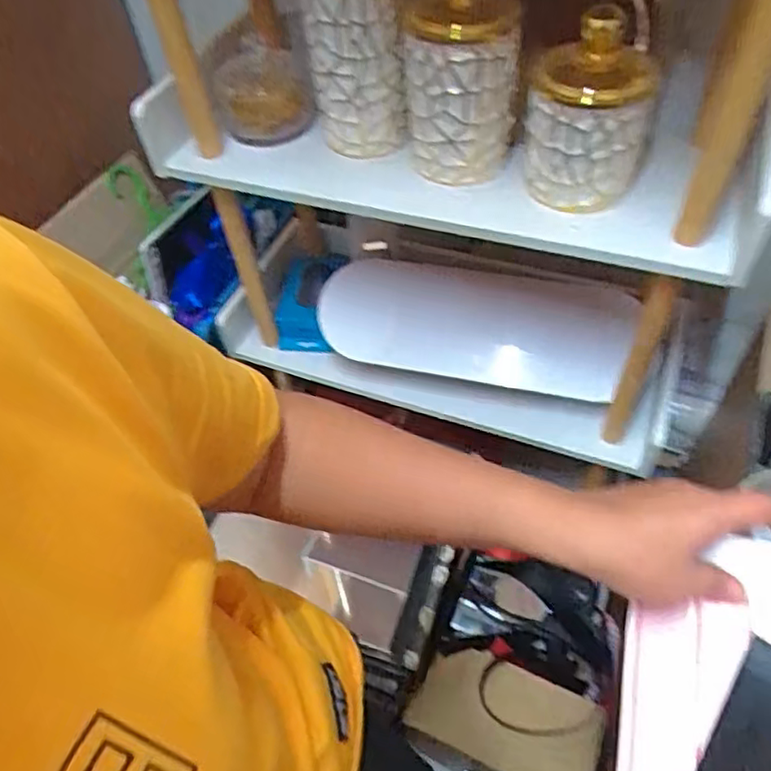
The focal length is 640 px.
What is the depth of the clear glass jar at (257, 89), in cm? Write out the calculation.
Opposite edges: (245, 52), (278, 144)
True size ≈ 11.5 cm
Size in pixels = √((278 − 245)² + (144 − 52)²) = 98 px
Depth = focal length × true size / size in pixels = 640 × 11.5 / 98 = 75.1 cm
